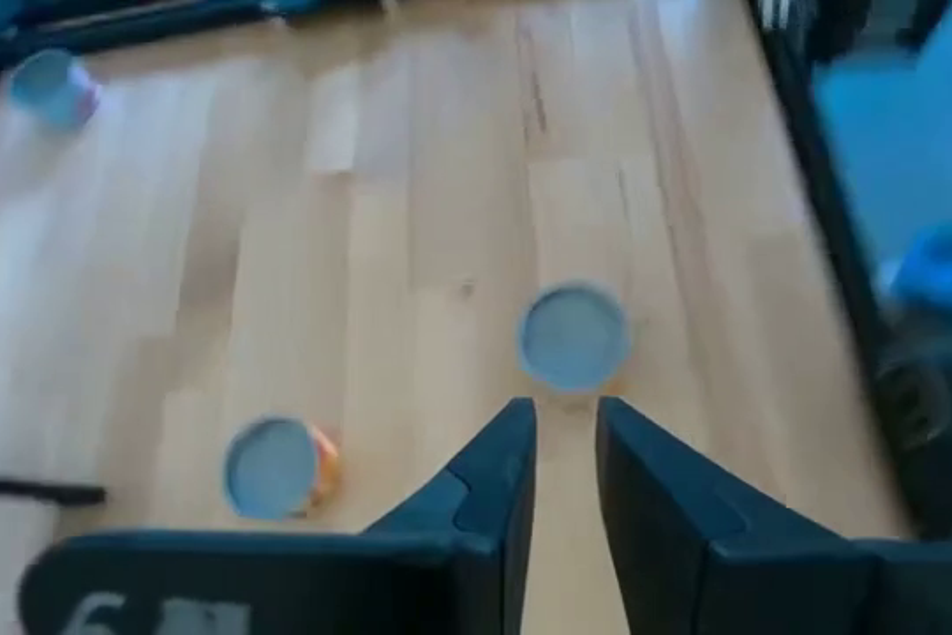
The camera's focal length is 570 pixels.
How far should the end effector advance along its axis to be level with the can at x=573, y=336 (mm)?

211 millimeters.

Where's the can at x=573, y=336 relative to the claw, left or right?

Right.

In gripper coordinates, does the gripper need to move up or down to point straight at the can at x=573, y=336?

Down.

